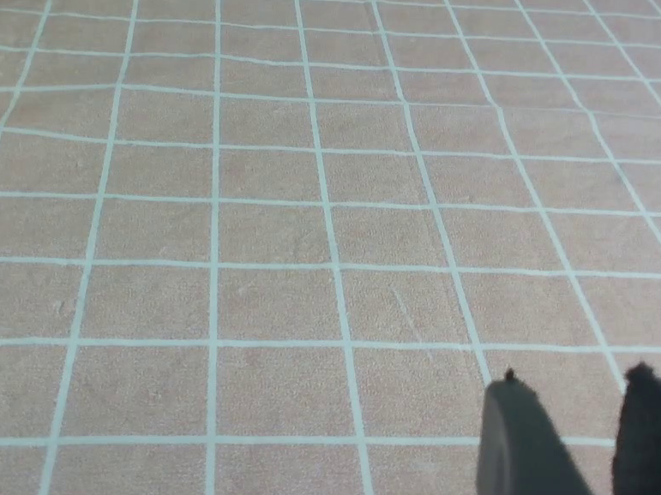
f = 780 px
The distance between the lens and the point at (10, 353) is 25.6 centimetres.
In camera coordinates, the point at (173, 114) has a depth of 37.4 centimetres.
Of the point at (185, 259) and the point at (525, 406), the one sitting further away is the point at (185, 259).
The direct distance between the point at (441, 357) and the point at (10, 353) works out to 15.0 centimetres.
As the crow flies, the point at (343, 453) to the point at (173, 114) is 20.0 centimetres.
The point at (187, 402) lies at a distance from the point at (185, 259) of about 6.8 centimetres.
